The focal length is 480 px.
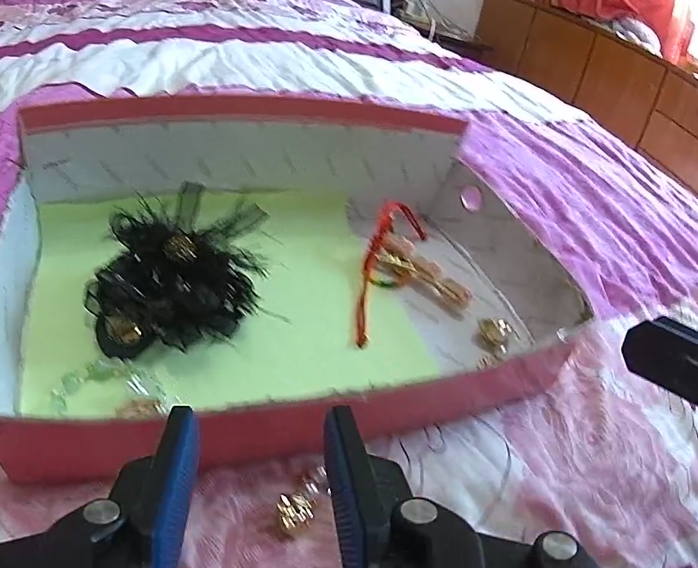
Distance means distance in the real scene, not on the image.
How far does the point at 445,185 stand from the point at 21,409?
294 millimetres

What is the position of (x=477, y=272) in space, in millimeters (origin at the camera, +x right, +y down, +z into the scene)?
(87, -9, 314)

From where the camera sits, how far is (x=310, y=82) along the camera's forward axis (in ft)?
1.959

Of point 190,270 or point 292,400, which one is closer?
point 292,400

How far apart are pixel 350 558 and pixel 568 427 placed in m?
0.197

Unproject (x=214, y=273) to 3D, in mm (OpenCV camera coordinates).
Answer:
(-59, -5, 202)

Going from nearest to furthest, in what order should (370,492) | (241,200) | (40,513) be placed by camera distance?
(370,492)
(40,513)
(241,200)

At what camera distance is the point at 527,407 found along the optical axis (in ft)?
0.771

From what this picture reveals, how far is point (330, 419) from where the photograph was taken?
0.109m

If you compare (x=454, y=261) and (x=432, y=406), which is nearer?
(x=432, y=406)

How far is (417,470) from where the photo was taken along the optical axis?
18.8cm

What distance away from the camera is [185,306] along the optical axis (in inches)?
7.65

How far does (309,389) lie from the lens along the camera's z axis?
20.8 cm

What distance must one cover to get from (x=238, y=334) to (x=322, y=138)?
5.04 inches

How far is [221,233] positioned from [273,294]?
4.7 centimetres

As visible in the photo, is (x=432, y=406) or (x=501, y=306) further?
(x=501, y=306)

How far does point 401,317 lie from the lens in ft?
0.852

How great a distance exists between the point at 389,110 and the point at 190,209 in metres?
0.134

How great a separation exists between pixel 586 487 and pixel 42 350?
0.268 m

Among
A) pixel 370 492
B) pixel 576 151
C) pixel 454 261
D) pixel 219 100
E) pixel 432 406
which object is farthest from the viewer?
pixel 576 151

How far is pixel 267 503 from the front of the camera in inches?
6.41

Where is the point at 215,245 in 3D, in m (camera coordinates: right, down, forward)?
(-0.060, -0.018, 0.210)

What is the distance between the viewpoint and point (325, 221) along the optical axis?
12.07 inches
